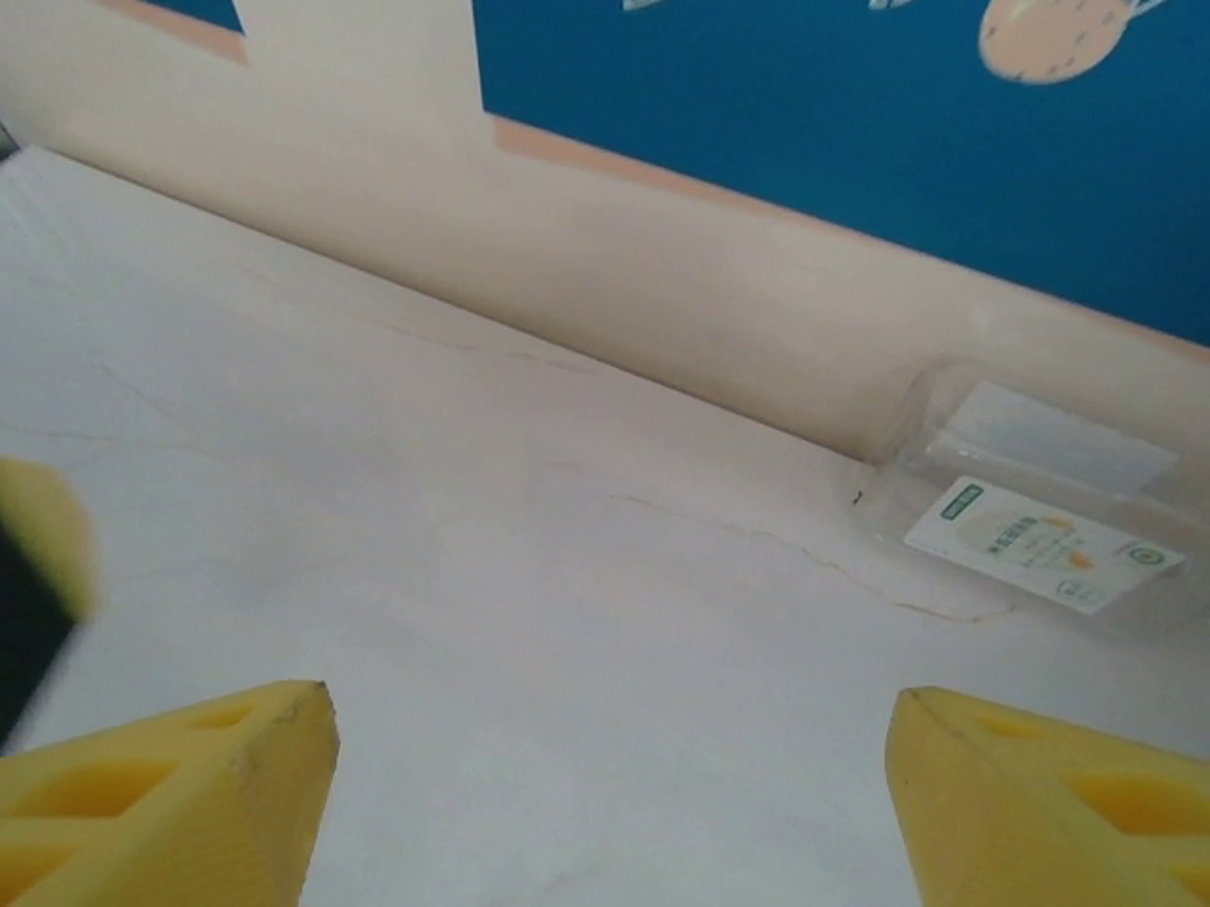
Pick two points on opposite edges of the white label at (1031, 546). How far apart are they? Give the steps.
Actual size: about 8.6 cm
Edges: (931, 510), (1139, 585)
Size in pixels = sqrt((1139 - 931)^2 + (585 - 510)^2) = 221 px
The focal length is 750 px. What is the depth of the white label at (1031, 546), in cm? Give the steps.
Depth = focal length * actual size / size in pixels = 750 * 8.6 / 221 = 29.2 cm
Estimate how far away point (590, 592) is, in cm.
33.9
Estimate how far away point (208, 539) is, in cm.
34.6
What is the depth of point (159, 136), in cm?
42.3
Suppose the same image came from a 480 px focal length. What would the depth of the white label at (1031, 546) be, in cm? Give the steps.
Depth = focal length * actual size / size in pixels = 480 * 8.6 / 221 = 18.7 cm
